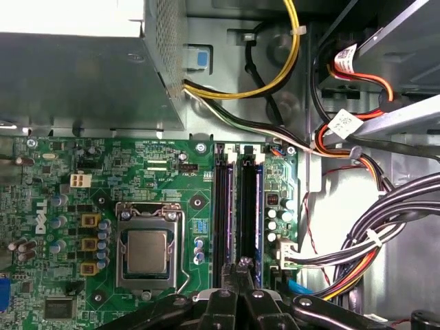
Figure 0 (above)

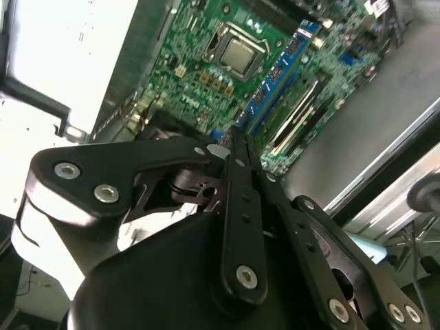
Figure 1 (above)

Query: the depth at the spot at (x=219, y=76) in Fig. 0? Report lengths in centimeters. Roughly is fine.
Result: Around 23 cm.
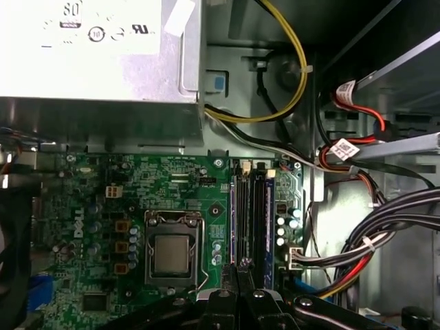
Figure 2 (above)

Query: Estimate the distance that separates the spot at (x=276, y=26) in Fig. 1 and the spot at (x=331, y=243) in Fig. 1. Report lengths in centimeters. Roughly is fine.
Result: Around 29 cm.
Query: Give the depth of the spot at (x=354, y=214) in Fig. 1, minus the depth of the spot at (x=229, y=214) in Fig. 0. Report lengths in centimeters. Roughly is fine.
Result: 6 cm.
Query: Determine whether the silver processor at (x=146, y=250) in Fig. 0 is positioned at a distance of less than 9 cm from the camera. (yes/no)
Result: No.
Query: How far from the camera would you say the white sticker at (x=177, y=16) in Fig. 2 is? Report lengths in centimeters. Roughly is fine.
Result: Around 11 cm.
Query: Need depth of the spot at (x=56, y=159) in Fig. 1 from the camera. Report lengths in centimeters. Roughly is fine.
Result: Around 8 cm.
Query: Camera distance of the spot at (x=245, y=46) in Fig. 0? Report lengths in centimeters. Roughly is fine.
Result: Around 23 cm.
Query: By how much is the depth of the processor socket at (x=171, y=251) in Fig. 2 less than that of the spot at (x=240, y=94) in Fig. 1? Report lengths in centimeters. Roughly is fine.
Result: 13 cm.
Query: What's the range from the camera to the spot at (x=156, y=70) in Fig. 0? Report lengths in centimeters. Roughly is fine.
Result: Around 10 cm.
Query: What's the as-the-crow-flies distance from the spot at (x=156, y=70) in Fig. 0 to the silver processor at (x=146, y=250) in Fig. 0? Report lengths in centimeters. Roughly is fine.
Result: Around 15 cm.
